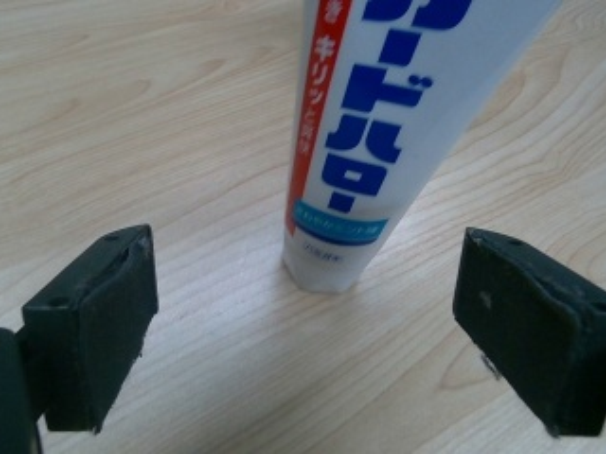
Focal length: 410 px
Q: Report the depth value at the tube at (377, 133).
A: The camera's distance to the tube at (377, 133) comes out to 10.7 cm.
Q: The tube at (377, 133) is how far from the spot at pixel (383, 169)?
A: A straight line from the spot at pixel (383, 169) to the tube at (377, 133) would be 1.1 cm long.
Q: How far into the scene is the spot at pixel (228, 371), counting from the camera?
A: The camera is separated from the spot at pixel (228, 371) by 15.5 cm.
Q: What's the camera's distance to the spot at pixel (205, 190)?
A: The estimated depth of the spot at pixel (205, 190) from the camera is 20.1 cm.
